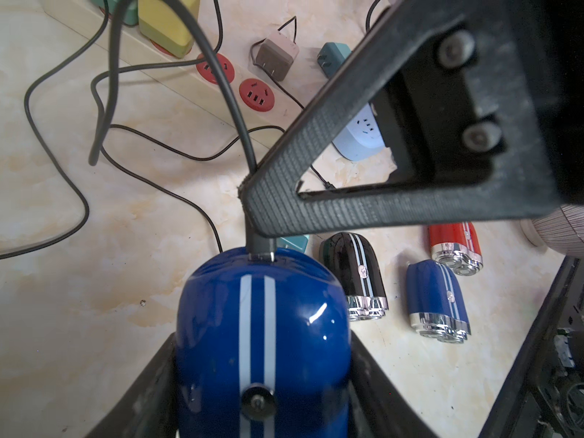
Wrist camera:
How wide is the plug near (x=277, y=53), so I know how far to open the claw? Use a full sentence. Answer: A gripper closing on the plug near (x=277, y=53) needs an opening of about 1.6 in.
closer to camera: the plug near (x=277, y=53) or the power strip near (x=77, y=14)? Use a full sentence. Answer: Out of the plug near (x=277, y=53) and the power strip near (x=77, y=14), closest to the camera is the power strip.
